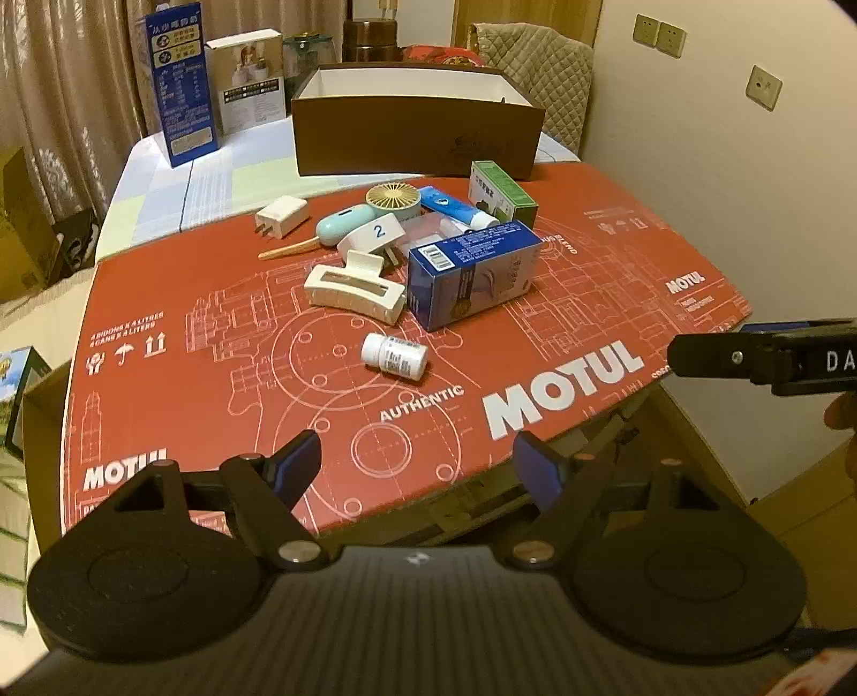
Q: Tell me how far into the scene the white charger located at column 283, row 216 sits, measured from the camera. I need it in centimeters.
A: The depth is 41.5 centimeters.
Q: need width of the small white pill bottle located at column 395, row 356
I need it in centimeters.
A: Maybe 2.8 centimeters.
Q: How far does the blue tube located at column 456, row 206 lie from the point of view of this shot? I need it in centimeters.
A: Approximately 45.7 centimeters.
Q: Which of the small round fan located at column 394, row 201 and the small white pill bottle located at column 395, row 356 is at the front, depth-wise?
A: The small white pill bottle, I think.
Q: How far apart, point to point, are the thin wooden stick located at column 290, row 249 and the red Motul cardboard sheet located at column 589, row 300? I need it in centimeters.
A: Best guess: 31.9 centimeters.
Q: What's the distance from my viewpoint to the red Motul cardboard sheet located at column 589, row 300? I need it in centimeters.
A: Roughly 38.8 centimeters from the viewpoint.
